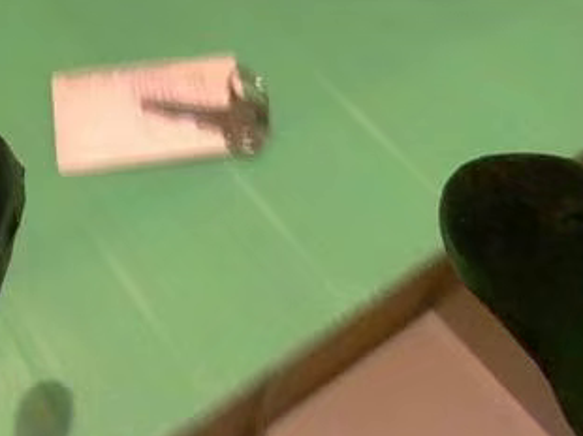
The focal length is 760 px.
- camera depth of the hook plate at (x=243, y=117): 327 mm
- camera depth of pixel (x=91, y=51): 341 mm
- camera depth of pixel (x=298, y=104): 336 mm
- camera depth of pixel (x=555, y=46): 379 mm
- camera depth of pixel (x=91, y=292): 272 mm
